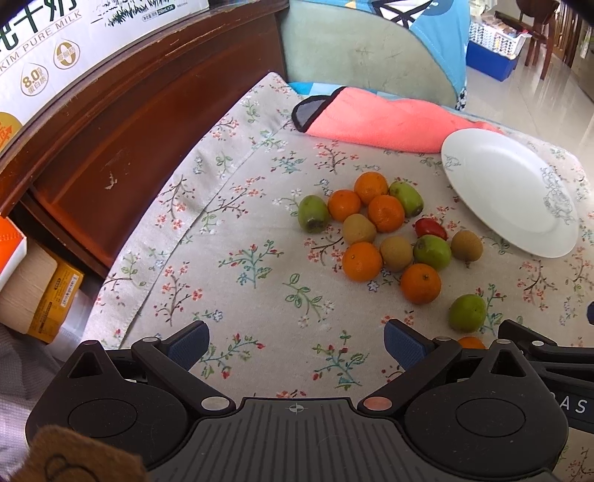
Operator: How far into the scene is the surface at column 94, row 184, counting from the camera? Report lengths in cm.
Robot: The distance from the camera to the surface at column 94, row 184 is 20.0 cm.
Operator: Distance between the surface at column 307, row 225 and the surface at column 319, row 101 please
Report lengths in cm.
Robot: From the surface at column 307, row 225 to the surface at column 319, row 101 it is 20.3 cm.
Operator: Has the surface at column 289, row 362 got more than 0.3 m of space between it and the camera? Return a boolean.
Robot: false
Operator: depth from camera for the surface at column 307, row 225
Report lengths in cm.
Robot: The range from the camera to the surface at column 307, row 225 is 23.9 cm.
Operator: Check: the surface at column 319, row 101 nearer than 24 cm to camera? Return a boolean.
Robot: false
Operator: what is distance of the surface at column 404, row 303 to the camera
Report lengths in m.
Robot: Relative to the camera, the surface at column 404, row 303 sits at a depth of 0.208 m.
